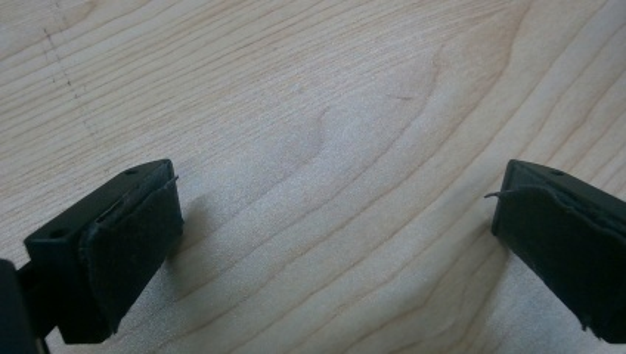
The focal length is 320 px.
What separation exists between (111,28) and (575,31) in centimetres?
18.5

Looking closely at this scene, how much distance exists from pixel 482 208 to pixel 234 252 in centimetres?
7.7

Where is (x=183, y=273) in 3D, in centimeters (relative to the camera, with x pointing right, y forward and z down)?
(-3.6, 9.0, 2.8)

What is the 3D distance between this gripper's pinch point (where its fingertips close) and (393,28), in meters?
0.071

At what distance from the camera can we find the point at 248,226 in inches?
3.75

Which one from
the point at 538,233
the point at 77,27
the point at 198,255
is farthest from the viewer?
the point at 77,27

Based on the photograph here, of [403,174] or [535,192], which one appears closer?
[535,192]

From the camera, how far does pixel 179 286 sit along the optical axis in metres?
0.089

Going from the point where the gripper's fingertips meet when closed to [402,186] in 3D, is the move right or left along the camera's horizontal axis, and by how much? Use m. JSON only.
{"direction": "right", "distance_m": 0.018}

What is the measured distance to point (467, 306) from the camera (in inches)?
3.46

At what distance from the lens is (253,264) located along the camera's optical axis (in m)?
0.091

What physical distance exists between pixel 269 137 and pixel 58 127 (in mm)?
71

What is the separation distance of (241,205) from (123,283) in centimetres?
4.1

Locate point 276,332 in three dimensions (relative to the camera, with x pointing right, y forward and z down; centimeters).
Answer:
(-0.9, 8.5, 4.2)

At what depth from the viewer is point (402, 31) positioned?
126mm

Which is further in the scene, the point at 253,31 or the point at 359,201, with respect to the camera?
the point at 253,31

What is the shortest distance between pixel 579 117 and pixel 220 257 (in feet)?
0.429

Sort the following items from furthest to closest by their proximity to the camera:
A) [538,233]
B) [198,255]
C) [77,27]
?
1. [77,27]
2. [198,255]
3. [538,233]

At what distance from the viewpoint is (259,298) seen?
0.288 ft

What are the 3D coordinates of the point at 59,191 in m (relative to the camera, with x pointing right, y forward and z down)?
(-0.078, 0.098, 0.005)

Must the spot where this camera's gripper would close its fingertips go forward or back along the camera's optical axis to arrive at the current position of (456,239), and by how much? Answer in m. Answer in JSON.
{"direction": "back", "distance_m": 0.018}

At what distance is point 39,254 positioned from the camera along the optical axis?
51 mm

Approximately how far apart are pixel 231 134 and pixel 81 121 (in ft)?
0.168

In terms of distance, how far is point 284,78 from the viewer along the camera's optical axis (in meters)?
0.116

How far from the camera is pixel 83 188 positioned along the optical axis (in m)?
0.098

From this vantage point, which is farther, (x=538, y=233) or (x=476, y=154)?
(x=476, y=154)

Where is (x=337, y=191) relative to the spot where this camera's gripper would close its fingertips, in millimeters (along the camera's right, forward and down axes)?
(-3, -12, -2)
